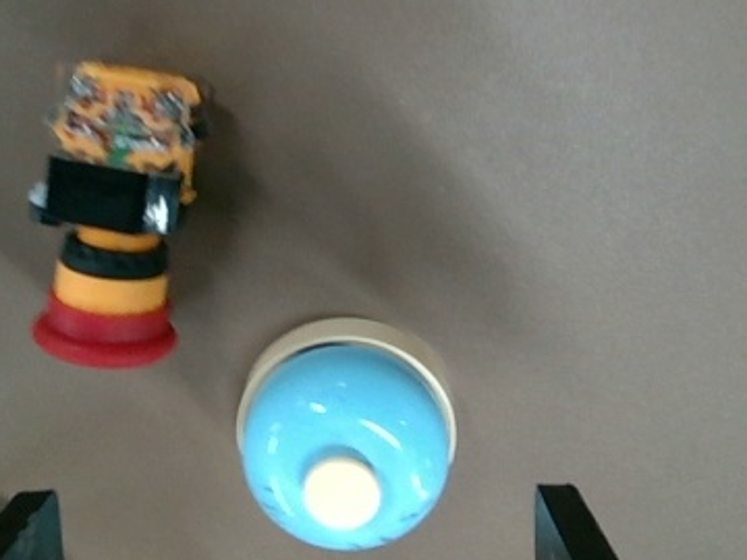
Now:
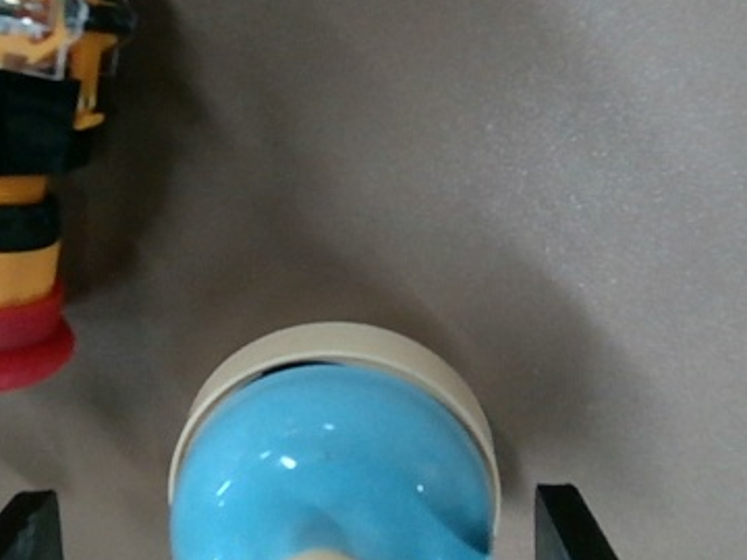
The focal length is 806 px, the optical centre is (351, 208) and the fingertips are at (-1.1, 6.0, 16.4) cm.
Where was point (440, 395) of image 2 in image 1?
[413, 363]
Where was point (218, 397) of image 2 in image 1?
[269, 369]
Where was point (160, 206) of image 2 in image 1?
[230, 246]
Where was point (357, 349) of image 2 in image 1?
[358, 335]
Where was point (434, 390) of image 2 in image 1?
[409, 360]
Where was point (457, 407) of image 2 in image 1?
[424, 370]
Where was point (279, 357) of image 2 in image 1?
[307, 342]
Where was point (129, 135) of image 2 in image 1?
[210, 203]
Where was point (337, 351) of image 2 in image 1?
[345, 336]
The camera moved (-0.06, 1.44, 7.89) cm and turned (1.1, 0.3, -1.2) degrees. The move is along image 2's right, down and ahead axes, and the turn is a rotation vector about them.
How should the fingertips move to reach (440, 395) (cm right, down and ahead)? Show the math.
In image 1: (413, 363)
Lens distortion: small
Without the rotation = (413, 363) rotated by (-1.1, -0.3, 1.2) degrees = (406, 380)
Disparity in x = 406 - 440 = -34 px
Pixels from centre = 406 - 351 = 55 px
Depth = (focal length * move right - pixels from centre * move ahead) / disparity = (806 * (-0.06) - 55 * 7.89) / (-34) = (-48.36 - 433.95) / (-34) = -482.31 / (-34) = 14.2 cm
Right of the camera = (x - centre x) * depth / focal length = (440 - 351) * 14.2 / 806 = 1.6 cm
Down from the camera = (y - centre y) * depth / focal length = (395 - 208) * 14.2 / 806 = 3.3 cm
Offset = (right, down, depth) - fingertips = (1.6, 3.3, 14.2) - (-1.1, 6.0, 16.4) = (2.7, -2.7, -2.2) cm
Would the fingertips close on that exact spot? no
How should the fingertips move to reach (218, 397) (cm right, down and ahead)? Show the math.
In image 1: (269, 369)
Lens distortion: small
Without the rotation = (269, 369) rotated by (-1.1, -0.3, 1.2) degrees = (261, 383)
Disparity in x = 261 - 218 = 43 px
Pixels from centre = 261 - 351 = -90 px
Depth = (focal length * move right - pixels from centre * move ahead) / disparity = (806 * (-0.06) - (-90) * 7.89) / 43 = (-48.36 - (-710.1)) / 43 = 661.74 / 43 = 15.4 cm
Right of the camera = (x - centre x) * depth / focal length = (218 - 351) * 15.4 / 806 = -2.5 cm
Down from the camera = (y - centre y) * depth / focal length = (397 - 208) * 15.4 / 806 = 3.6 cm
Offset = (right, down, depth) - fingertips = (-2.5, 3.6, 15.4) - (-1.1, 6.0, 16.4) = (-1.4, -2.4, -1.0) cm
Would the fingertips close on that exact spot? no
